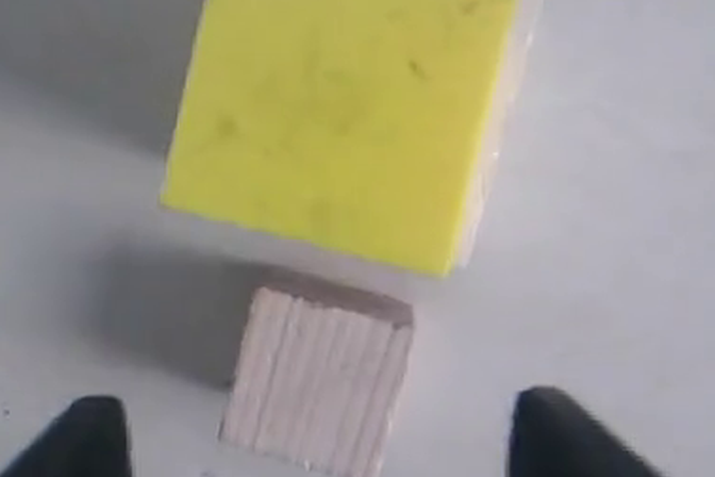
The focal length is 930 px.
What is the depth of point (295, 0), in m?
0.183
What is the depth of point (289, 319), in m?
0.274
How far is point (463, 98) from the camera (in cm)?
18.0
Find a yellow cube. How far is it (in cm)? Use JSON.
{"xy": [338, 102], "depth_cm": 18.4}
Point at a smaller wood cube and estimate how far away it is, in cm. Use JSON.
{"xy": [325, 347], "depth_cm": 27.3}
